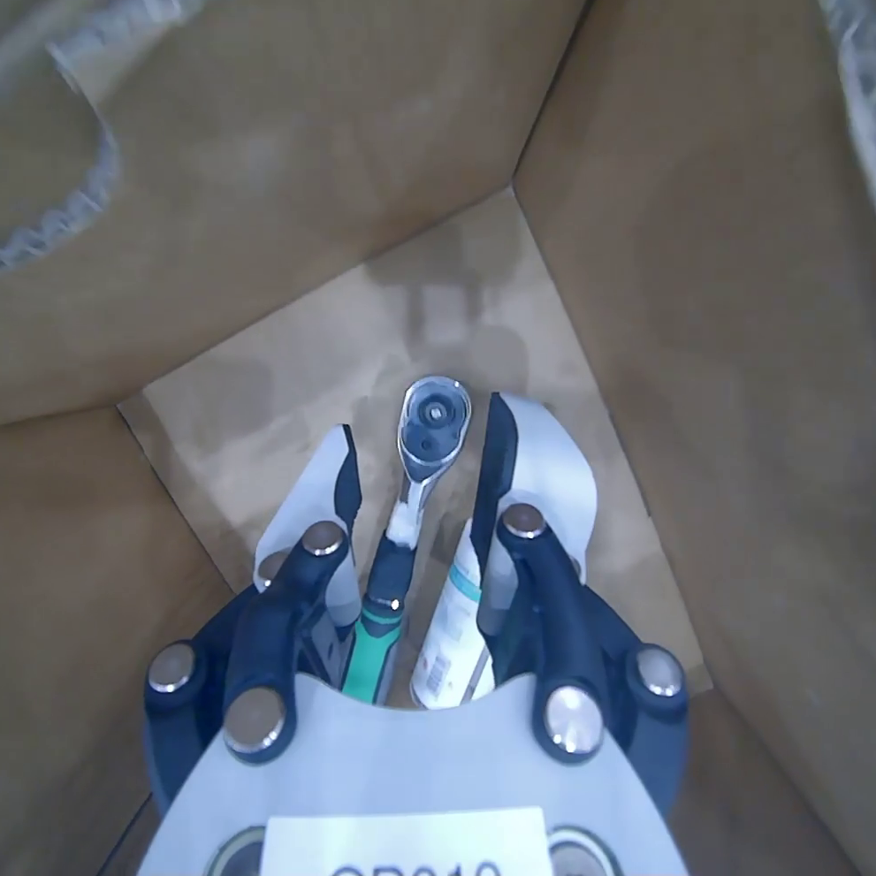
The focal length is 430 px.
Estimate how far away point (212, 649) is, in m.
0.07
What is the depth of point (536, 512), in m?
0.09
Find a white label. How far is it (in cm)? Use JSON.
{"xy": [504, 841], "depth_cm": 4.7}
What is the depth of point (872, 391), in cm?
6.3
